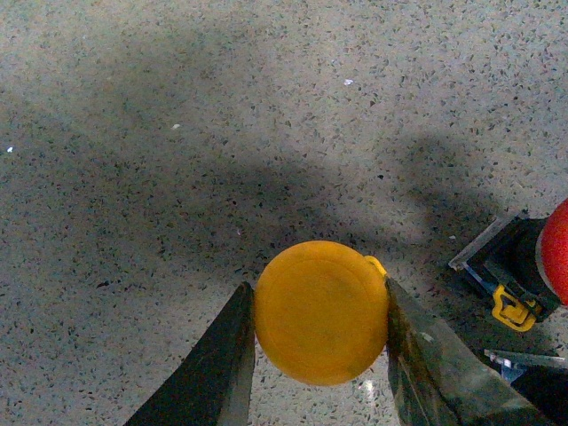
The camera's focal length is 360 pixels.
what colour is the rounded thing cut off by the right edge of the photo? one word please red
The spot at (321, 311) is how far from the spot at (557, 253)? It's about 6.0 cm.
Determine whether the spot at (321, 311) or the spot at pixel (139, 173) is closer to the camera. Closer: the spot at (321, 311)
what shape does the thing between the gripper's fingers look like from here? it looks round, like a circle.
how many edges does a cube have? twelve edges
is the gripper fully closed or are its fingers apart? it's open, with its fingers apart on either side of a round object.
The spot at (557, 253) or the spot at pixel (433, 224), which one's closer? The spot at (557, 253) is closer.
